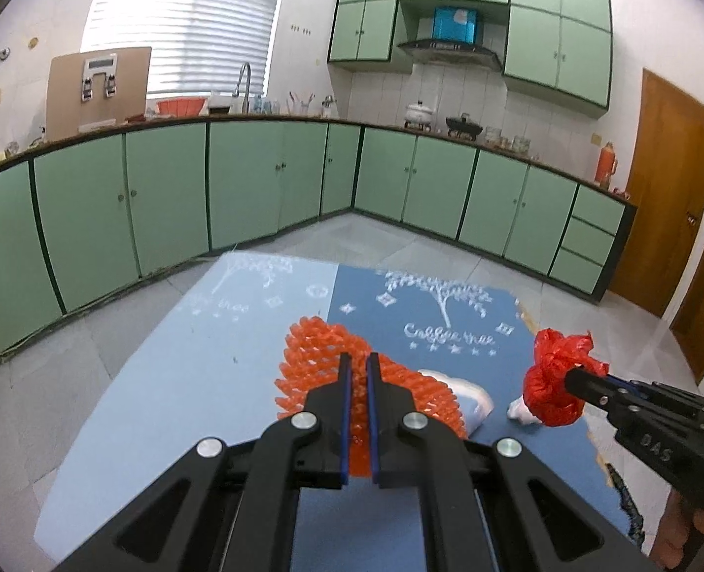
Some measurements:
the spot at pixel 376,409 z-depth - 85 millimeters
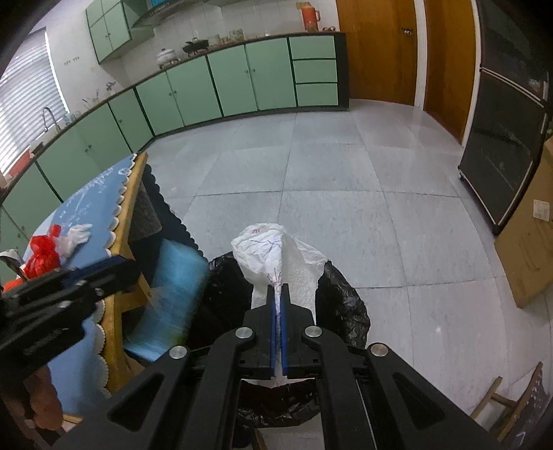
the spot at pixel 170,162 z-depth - 1480 millimeters
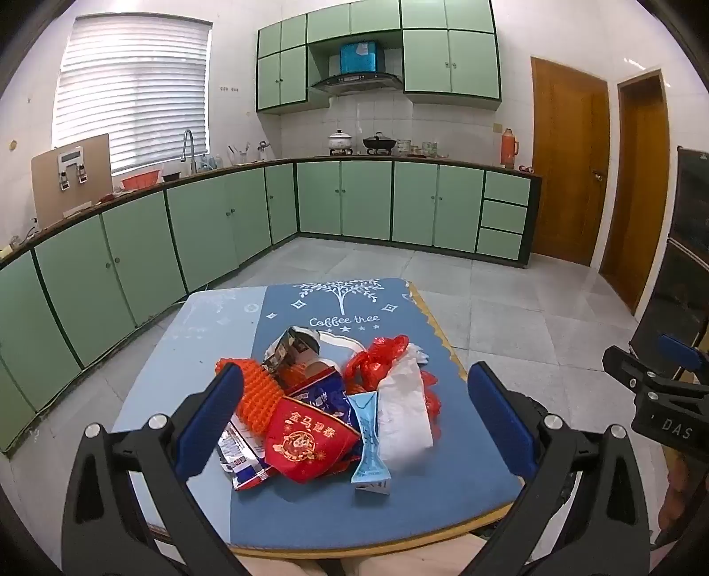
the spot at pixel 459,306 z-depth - 1491 millimeters
